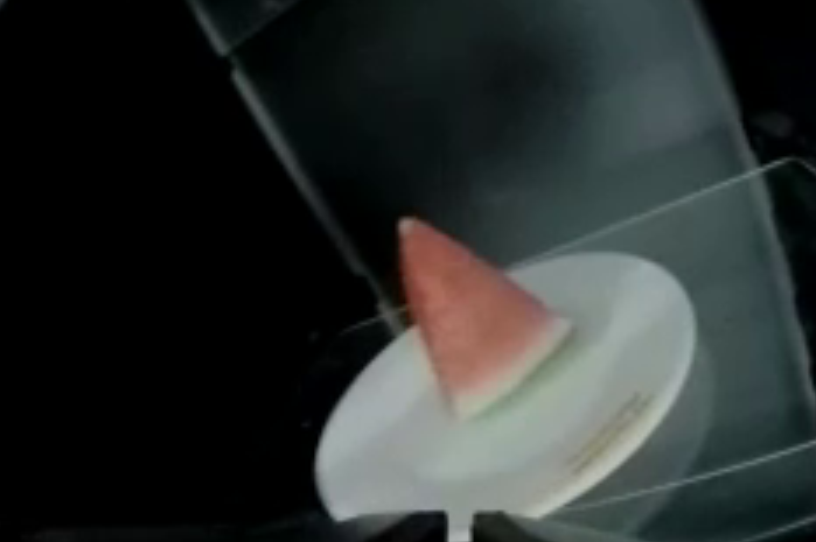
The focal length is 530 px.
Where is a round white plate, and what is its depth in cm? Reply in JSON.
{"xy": [393, 452], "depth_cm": 19.3}
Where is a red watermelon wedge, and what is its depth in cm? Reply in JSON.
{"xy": [488, 333], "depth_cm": 19.1}
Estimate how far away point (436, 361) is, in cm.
19.2
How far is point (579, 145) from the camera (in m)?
0.326
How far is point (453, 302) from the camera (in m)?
0.193
